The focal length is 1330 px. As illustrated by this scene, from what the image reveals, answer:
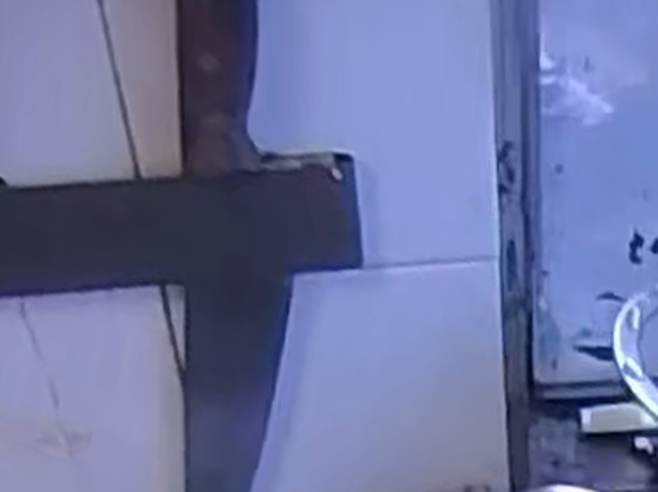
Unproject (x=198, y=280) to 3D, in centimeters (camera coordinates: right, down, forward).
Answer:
(-5.7, 1.5, 59.4)

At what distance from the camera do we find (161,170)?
1.822 feet

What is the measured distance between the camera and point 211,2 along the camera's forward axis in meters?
0.51

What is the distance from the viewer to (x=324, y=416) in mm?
665

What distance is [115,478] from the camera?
26.41 inches

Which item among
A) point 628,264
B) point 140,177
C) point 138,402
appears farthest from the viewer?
point 628,264

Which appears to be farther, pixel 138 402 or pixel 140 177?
pixel 138 402

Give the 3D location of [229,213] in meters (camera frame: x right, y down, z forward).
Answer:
(-0.042, -0.014, 0.567)

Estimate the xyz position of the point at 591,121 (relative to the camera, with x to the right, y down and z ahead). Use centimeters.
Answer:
(14.0, -6.7, 70.5)

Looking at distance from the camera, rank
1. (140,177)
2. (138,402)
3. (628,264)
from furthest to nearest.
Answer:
(628,264) → (138,402) → (140,177)

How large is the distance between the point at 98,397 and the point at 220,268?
0.10m

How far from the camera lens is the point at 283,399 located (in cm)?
64.8

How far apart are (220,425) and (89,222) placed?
0.451 ft

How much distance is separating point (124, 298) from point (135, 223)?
0.153 ft

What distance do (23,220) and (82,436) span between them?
0.426 ft

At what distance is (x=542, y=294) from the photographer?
0.75 m

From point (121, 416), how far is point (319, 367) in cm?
9.9

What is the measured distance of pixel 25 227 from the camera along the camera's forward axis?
1.888 feet

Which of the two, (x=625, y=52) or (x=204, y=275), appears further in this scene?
(x=625, y=52)

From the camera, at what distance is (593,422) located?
775mm

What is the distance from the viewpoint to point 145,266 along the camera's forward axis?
1.935 feet

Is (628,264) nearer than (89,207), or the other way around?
(89,207)

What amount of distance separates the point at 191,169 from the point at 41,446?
0.598 ft
